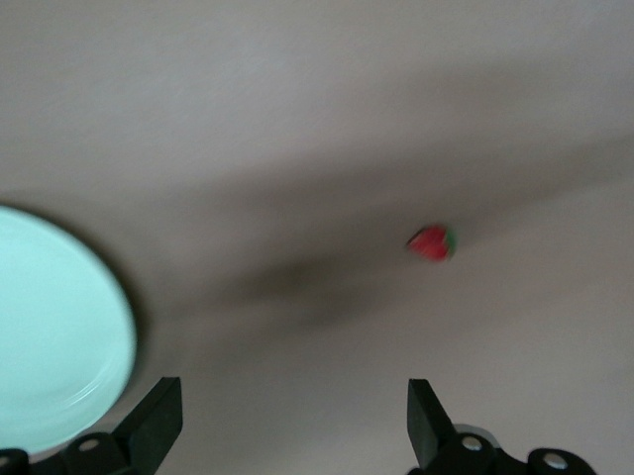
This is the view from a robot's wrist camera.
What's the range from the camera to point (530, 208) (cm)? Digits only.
34.1

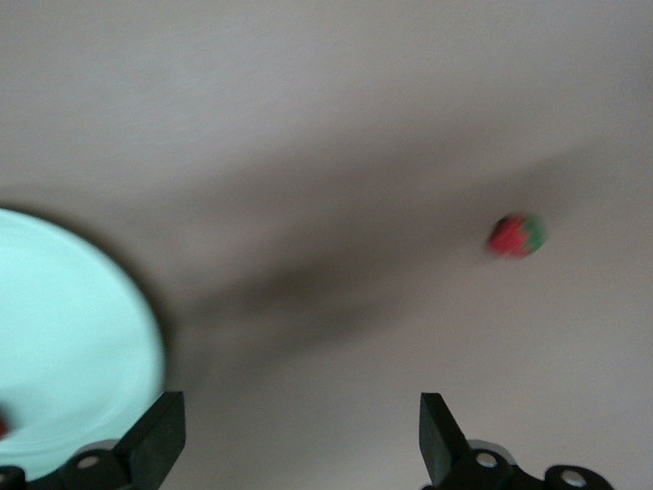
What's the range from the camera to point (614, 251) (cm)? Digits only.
33.3

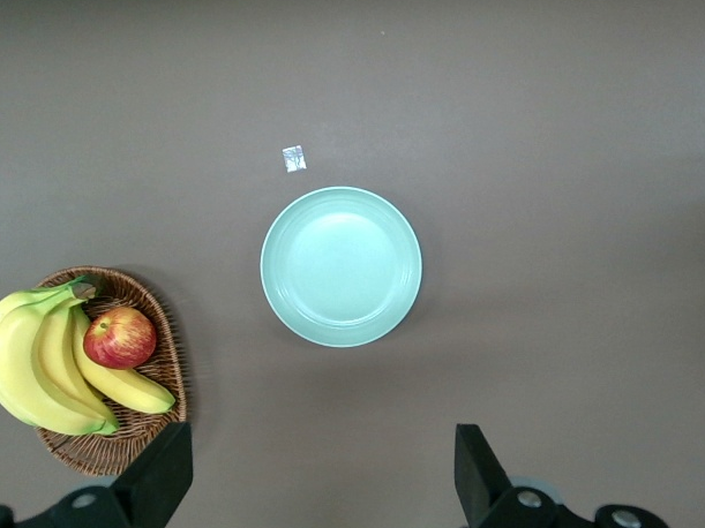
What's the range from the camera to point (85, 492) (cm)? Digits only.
10.4

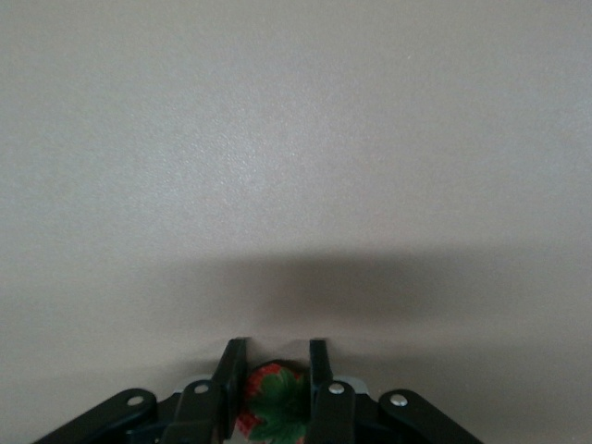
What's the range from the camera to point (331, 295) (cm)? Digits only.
15.6

